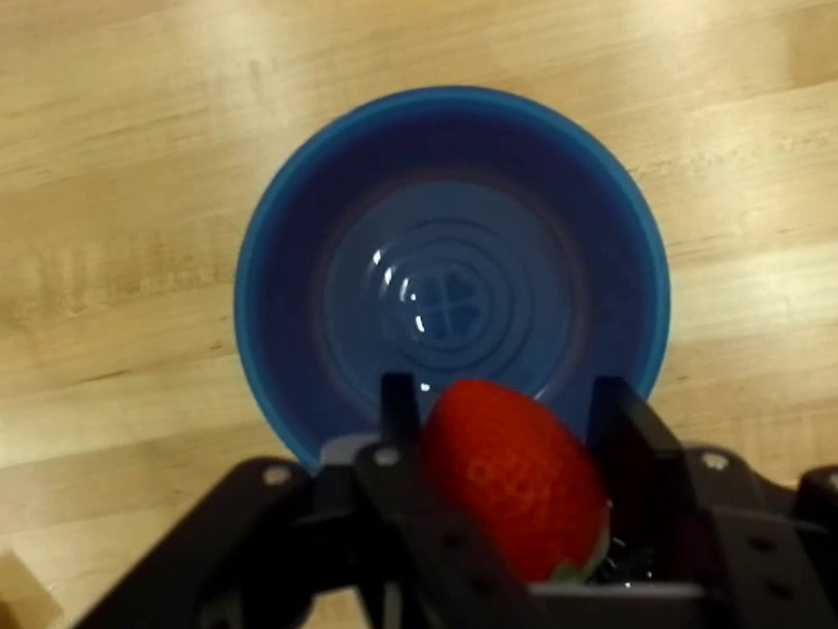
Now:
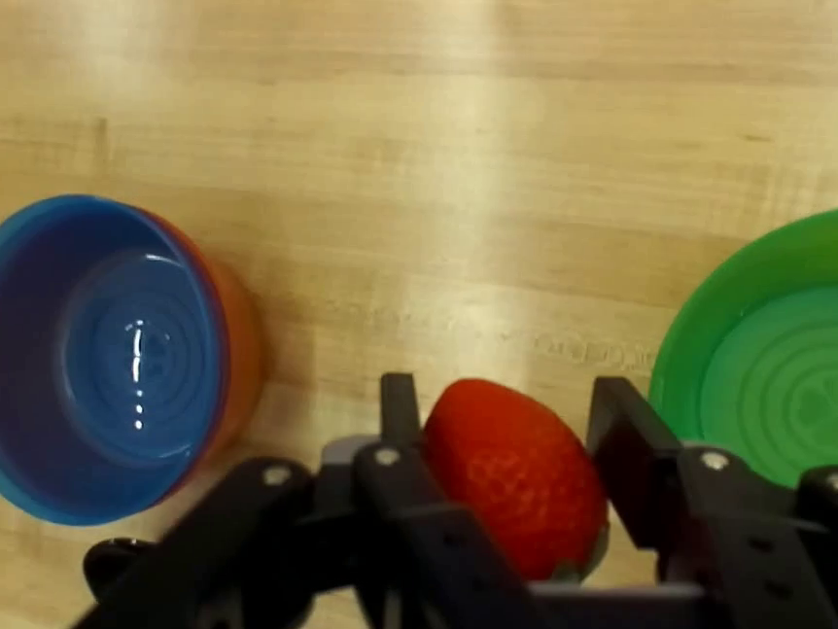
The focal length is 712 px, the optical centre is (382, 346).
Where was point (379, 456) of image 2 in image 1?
on the gripper
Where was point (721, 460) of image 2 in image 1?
on the gripper
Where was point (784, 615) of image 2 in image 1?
on the gripper
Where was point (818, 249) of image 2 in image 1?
out of view
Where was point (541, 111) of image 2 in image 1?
out of view
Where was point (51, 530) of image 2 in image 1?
hidden
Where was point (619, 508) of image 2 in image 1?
on the gripper
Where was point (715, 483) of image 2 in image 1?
on the gripper
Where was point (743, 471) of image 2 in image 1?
on the gripper
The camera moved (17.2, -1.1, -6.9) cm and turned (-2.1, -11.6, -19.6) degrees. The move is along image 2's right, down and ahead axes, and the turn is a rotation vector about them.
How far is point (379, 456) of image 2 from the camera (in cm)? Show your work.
Same point in image 1: it moves with the camera, so can't triangulate
Estimated depth ~ 12.4 cm
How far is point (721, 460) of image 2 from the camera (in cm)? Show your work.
Same point in image 1: it moves with the camera, so can't triangulate
Estimated depth ~ 12.6 cm
